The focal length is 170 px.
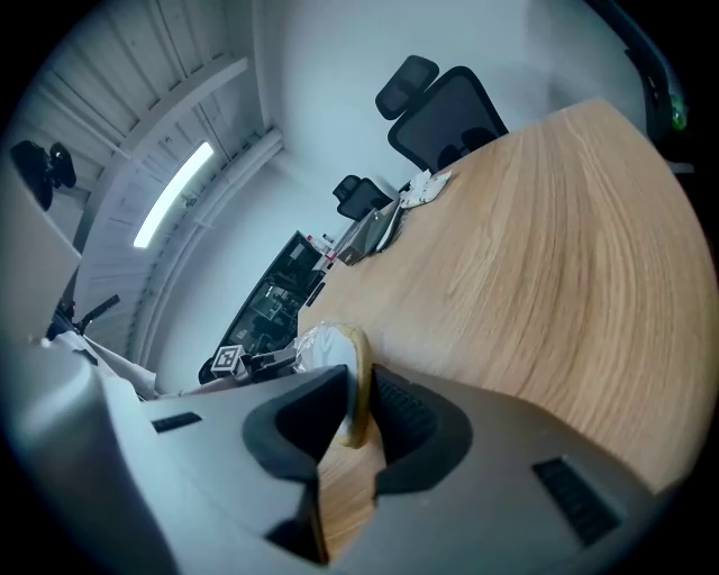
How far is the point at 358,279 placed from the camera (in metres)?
0.49

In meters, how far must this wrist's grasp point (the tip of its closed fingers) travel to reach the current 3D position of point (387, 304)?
0.19

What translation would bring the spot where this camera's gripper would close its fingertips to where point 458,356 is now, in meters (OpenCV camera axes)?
(0.095, 0.010, 0.025)

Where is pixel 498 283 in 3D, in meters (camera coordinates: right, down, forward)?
(0.134, -0.002, 0.138)

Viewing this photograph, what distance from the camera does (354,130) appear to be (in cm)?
131.5

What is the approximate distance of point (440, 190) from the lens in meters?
0.39

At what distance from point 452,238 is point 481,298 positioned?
132 millimetres

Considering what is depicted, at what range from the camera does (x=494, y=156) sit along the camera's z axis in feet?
0.85

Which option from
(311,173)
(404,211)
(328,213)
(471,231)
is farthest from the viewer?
(328,213)

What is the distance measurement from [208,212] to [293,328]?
2324mm

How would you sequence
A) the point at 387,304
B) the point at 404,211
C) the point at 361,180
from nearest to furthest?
1. the point at 387,304
2. the point at 404,211
3. the point at 361,180

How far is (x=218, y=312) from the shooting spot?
243.9 centimetres

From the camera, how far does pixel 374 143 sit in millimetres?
1343

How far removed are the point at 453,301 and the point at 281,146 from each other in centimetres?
317.3

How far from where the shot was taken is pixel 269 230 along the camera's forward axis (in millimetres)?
2581

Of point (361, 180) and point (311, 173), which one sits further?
point (311, 173)

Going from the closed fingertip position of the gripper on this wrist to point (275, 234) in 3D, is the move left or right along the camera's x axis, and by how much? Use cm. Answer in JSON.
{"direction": "left", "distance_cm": 140.1}

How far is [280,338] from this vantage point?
293.3 cm

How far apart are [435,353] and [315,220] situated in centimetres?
299.9

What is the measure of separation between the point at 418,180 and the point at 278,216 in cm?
278.0

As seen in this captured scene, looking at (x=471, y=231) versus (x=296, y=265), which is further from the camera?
(x=296, y=265)

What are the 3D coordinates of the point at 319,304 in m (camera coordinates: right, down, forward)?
(-0.167, 0.082, 0.694)

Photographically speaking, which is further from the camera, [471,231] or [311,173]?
[311,173]

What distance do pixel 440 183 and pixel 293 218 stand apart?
109.66 inches

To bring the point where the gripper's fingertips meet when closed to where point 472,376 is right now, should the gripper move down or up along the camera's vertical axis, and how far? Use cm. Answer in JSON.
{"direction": "down", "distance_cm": 1.9}

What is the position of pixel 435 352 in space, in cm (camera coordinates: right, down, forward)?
(7.5, 6.6, 15.4)

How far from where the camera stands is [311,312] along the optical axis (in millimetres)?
722
